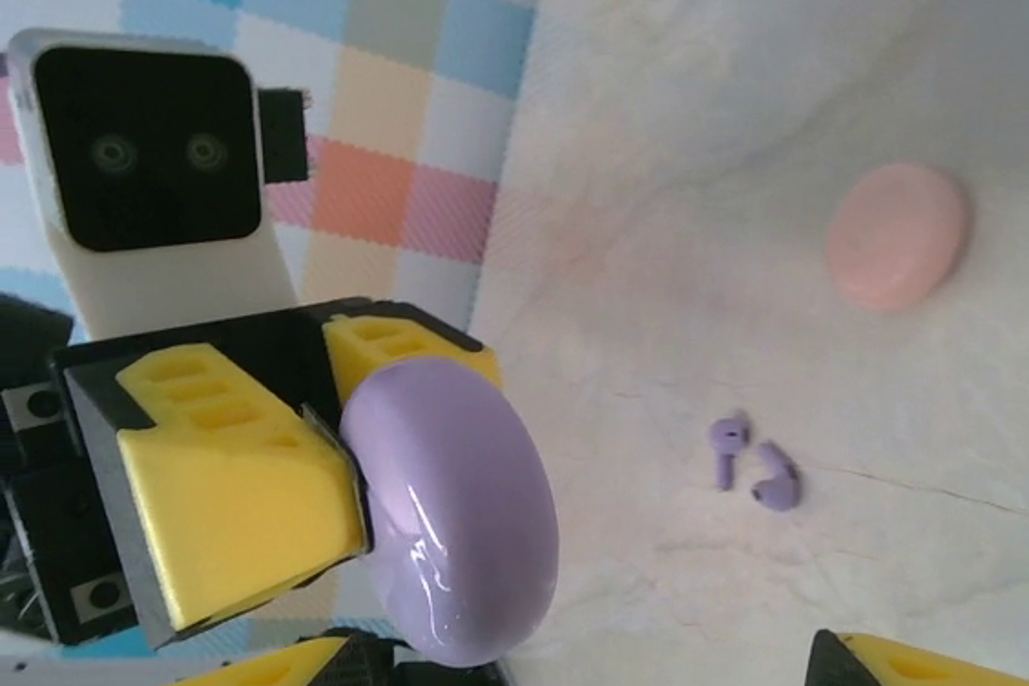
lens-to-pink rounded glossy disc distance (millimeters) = 230
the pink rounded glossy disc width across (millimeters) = 46
